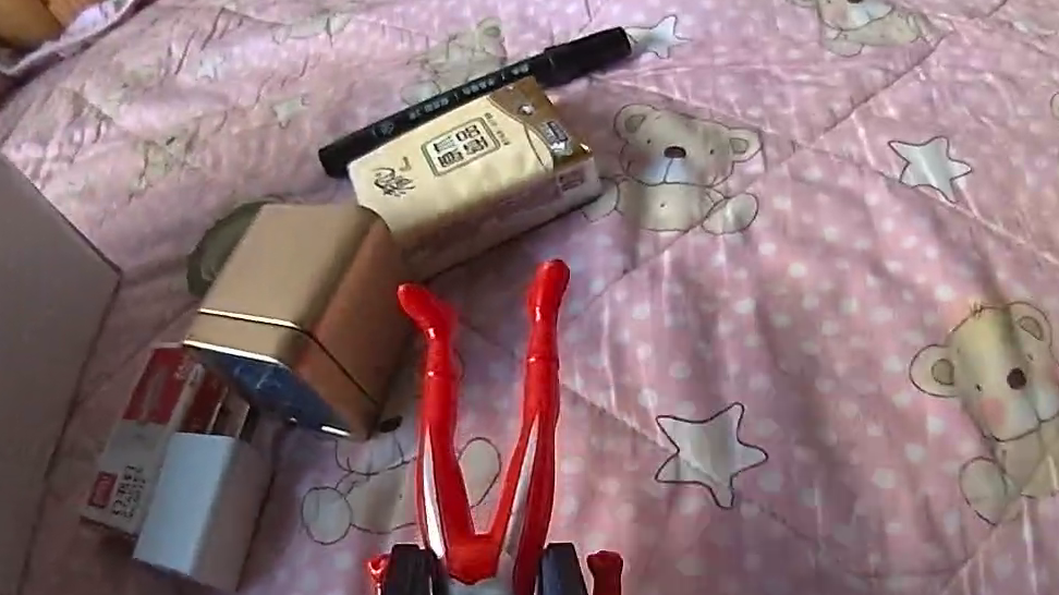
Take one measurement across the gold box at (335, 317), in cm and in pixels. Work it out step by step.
True size ≈ 5.8 cm
Edge pixels: (221, 271), (404, 346)
Apparent size = √((404 − 221)² + (346 − 271)²) = 198 px
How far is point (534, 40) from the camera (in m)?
0.269
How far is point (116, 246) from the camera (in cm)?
30.4
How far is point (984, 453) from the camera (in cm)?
12.9
